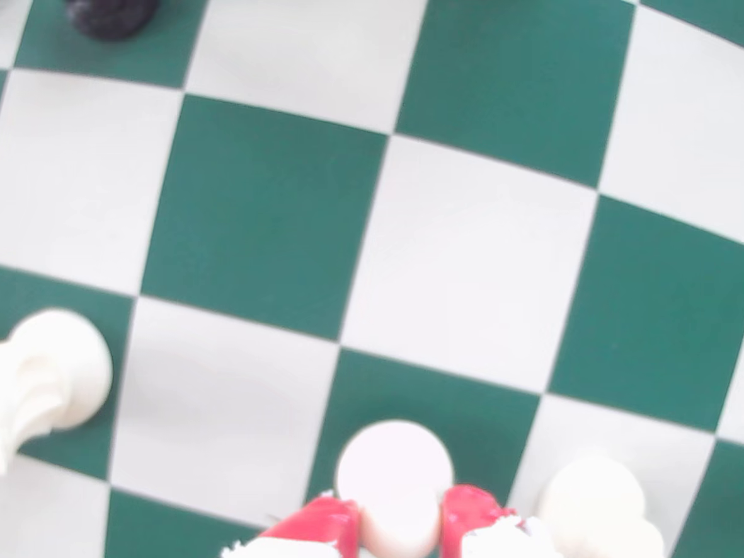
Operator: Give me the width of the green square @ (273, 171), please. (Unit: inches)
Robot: 1.4 inches
